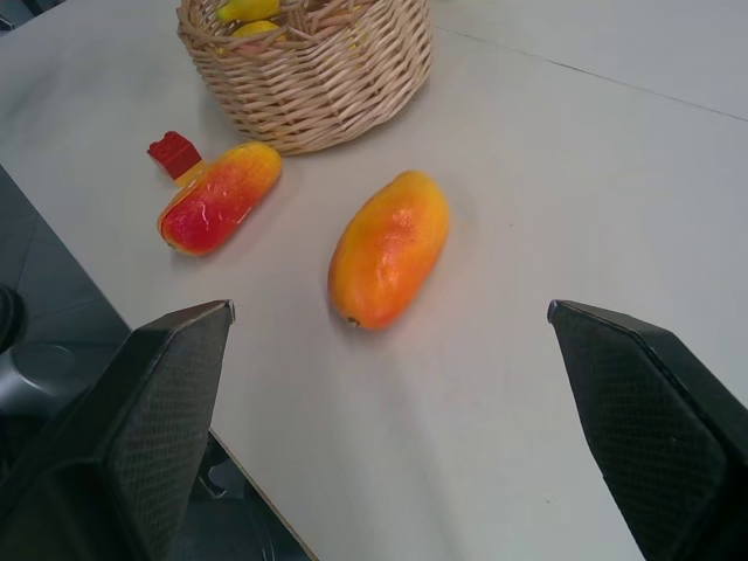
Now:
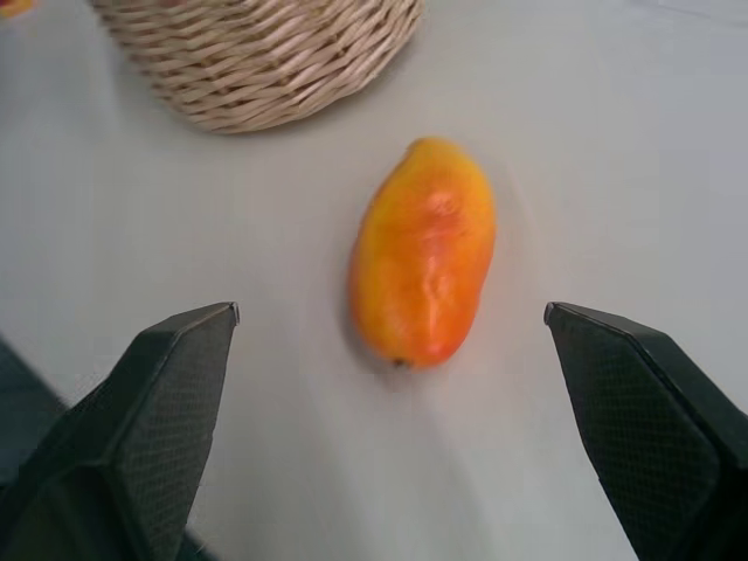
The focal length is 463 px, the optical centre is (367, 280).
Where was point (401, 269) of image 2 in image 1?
[367, 255]
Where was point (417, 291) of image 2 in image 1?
[376, 270]
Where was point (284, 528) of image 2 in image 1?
[271, 423]
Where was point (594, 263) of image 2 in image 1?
[518, 269]
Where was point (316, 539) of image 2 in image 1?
[291, 432]
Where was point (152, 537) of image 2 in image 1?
on the gripper
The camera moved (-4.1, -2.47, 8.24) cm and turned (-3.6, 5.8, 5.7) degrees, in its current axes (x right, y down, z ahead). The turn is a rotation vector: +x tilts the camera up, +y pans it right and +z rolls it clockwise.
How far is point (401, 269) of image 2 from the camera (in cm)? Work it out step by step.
Same point in image 1: (367, 255)
Lens distortion: small
With the camera's turn undone = (367, 255) rotated by (3.6, -5.8, -5.7) degrees = (316, 228)
Disparity in x = 316 - 401 = -85 px
Pixels from centre = 316 - 367 = -51 px
Depth = (focal length × move right - pixels from centre × move ahead) / disparity = (463 × (-4.1) - (-51) × 8.24) / (-85) = (-1898.3 - (-420.24)) / (-85) = -1478.06 / (-85) = 17.4 cm
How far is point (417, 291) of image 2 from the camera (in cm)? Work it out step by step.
Same point in image 1: (376, 270)
Lens distortion: small
With the camera's turn undone = (376, 270) rotated by (3.6, -5.8, -5.7) degrees = (327, 242)
Disparity in x = 327 - 417 = -90 px
Pixels from centre = 327 - 367 = -40 px
Depth = (focal length × move right - pixels from centre × move ahead) / disparity = (463 × (-4.1) - (-40) × 8.24) / (-90) = (-1898.3 - (-329.6)) / (-90) = -1568.7 / (-90) = 17.4 cm
